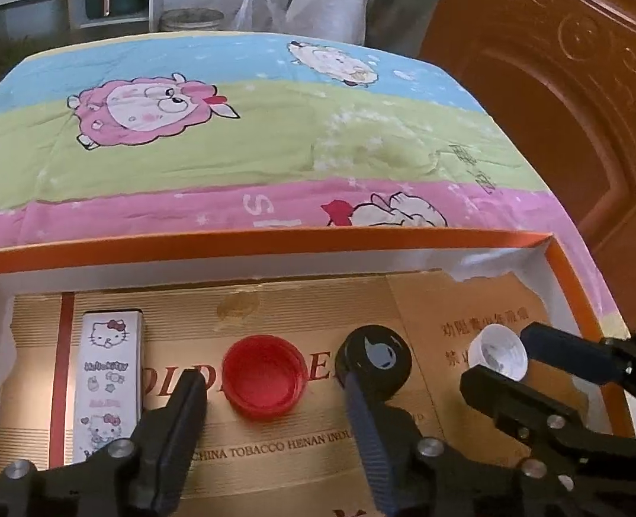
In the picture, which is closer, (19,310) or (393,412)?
(393,412)

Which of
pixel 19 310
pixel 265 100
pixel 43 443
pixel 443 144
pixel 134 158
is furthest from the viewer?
pixel 443 144

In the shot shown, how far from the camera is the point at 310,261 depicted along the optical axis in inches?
6.09

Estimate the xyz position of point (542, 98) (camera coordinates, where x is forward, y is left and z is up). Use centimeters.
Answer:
(52.0, -41.1, 29.2)

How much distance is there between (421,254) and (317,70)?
233 mm

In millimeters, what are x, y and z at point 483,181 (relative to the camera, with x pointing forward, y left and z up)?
(270, -135, 63)

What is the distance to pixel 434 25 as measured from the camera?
740mm

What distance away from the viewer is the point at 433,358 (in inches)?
6.04

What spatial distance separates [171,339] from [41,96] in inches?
10.19

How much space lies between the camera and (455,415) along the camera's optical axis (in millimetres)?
138

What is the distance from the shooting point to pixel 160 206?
0.174 m

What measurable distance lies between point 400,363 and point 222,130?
0.179 metres

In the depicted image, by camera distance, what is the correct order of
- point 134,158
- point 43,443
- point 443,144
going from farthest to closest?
point 443,144 > point 134,158 > point 43,443

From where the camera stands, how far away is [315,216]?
0.633ft

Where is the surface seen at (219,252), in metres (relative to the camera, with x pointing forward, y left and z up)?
(0.136, 0.038, 0.003)

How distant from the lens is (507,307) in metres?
0.184

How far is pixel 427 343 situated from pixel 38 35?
6.161 ft

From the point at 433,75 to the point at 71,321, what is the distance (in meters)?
0.460

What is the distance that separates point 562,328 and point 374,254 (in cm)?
13.0

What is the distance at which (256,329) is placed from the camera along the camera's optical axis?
14.2cm

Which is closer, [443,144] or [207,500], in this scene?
[207,500]

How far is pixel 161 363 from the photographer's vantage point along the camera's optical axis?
0.124 meters

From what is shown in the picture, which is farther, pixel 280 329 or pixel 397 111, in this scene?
pixel 397 111
